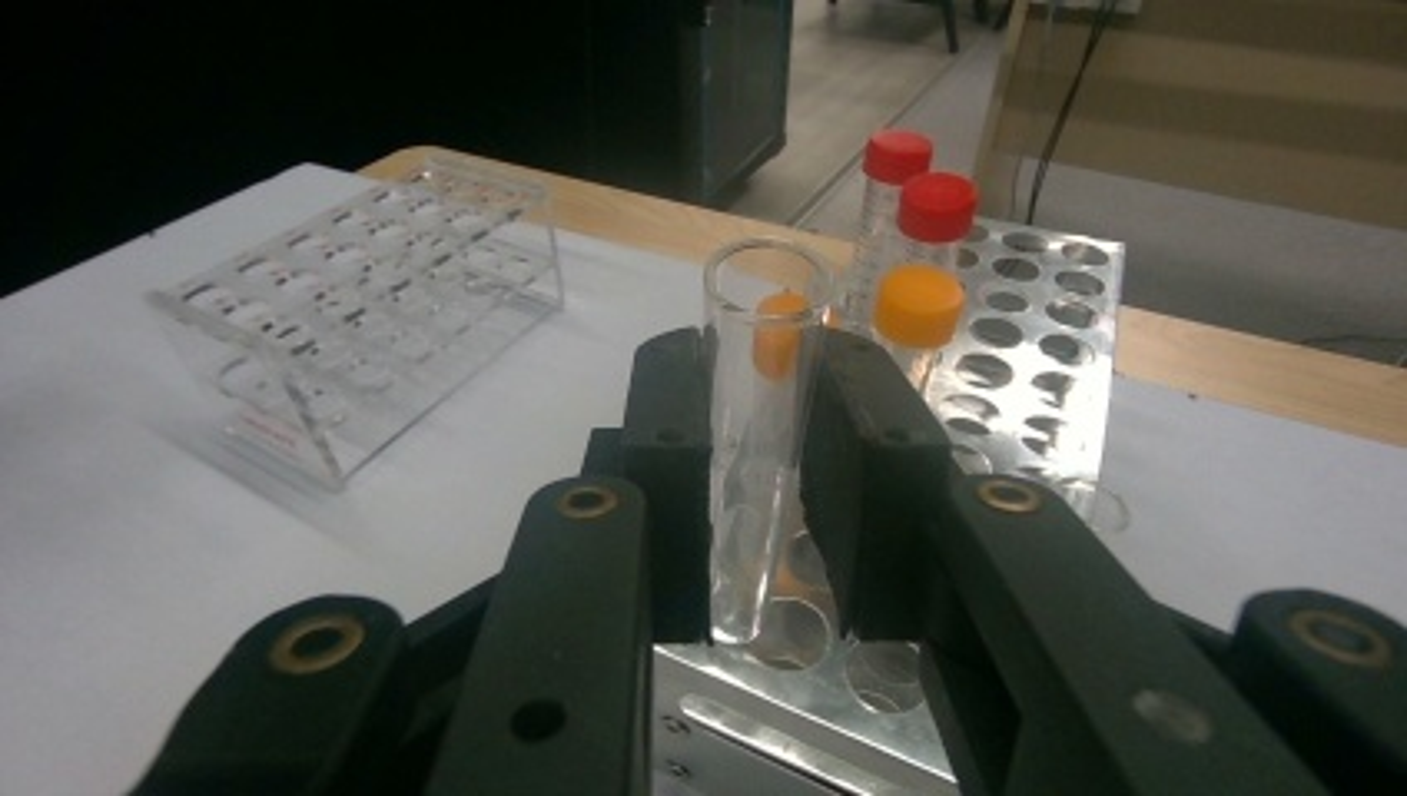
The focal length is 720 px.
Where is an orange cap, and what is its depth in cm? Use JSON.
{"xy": [917, 303], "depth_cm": 17.3}
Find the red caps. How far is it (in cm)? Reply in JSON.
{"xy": [920, 184], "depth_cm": 20.3}
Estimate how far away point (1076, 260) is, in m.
0.290
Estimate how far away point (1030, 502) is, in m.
0.071
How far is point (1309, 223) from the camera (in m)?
1.895
